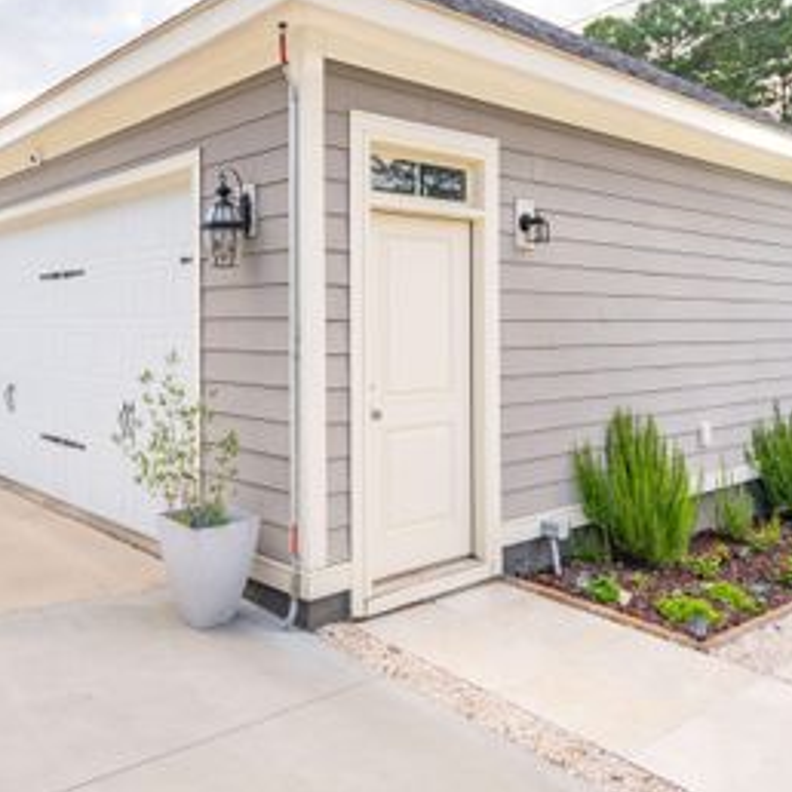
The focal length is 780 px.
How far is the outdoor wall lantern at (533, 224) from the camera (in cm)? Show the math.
Edge pixels: (530, 199), (530, 249)
True span ≈ 27.4 cm
Apparent span = 249 − 199 = 50 px
Distance = focal length × true span / apparent span = 780 × 27.4 / 50 = 427.4 cm
